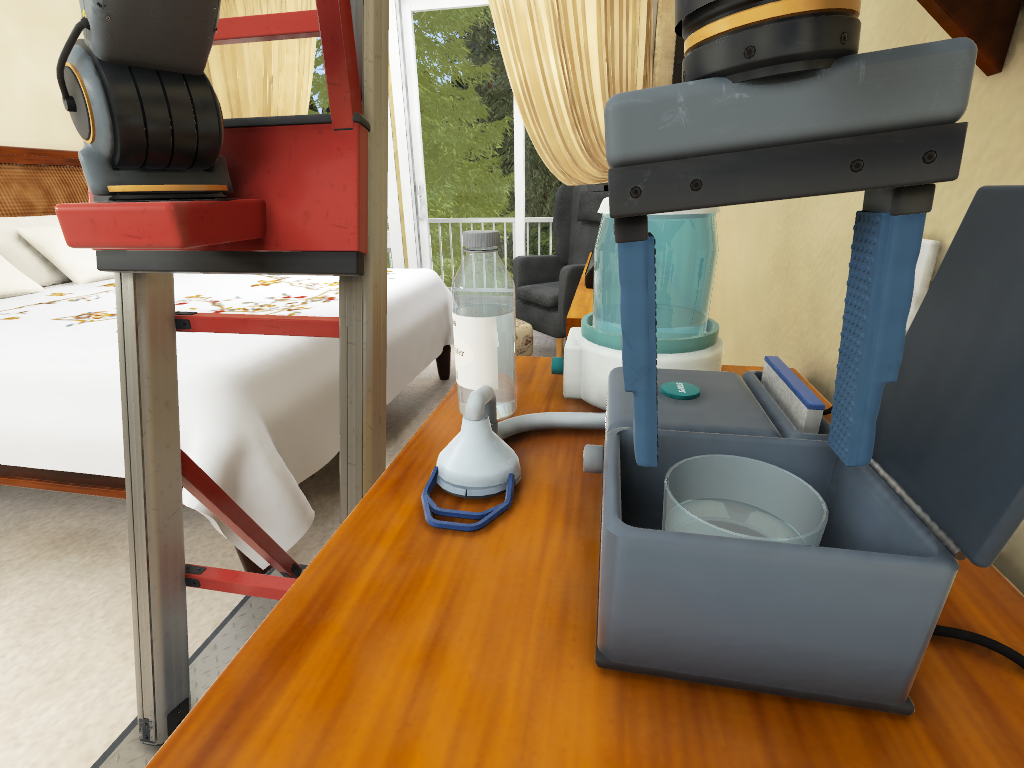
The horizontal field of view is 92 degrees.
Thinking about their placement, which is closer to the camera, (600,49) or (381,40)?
(381,40)

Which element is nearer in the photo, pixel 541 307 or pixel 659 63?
pixel 659 63

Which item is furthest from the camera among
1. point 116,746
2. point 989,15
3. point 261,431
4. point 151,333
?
point 261,431

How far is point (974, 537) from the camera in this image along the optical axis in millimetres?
206

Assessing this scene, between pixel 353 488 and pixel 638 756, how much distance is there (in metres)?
0.580

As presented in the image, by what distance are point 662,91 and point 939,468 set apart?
8.44 inches

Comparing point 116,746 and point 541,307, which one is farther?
point 541,307

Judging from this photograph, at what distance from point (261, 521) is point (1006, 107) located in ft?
4.925

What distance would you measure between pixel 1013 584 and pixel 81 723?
1617mm

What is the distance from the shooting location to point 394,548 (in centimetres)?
35.6

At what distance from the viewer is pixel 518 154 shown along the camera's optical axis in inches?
146.28

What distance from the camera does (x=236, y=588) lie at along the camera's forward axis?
860 mm

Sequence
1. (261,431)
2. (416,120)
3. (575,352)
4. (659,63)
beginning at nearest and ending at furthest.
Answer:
(575,352) < (261,431) < (659,63) < (416,120)

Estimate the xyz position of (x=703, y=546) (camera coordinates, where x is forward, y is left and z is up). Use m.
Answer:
(0.224, -0.087, -0.074)

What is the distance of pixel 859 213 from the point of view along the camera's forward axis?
0.726 ft

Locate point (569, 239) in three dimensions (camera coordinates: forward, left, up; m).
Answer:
(3.580, -0.418, 1.052)

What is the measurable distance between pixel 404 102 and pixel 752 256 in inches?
138.85

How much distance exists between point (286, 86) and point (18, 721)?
4013 mm

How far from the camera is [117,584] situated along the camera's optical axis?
1.475 metres

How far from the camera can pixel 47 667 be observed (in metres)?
1.218

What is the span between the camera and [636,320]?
0.776ft

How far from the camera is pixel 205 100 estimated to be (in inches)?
22.51

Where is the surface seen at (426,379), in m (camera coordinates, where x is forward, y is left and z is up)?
(3.043, 0.529, 0.028)
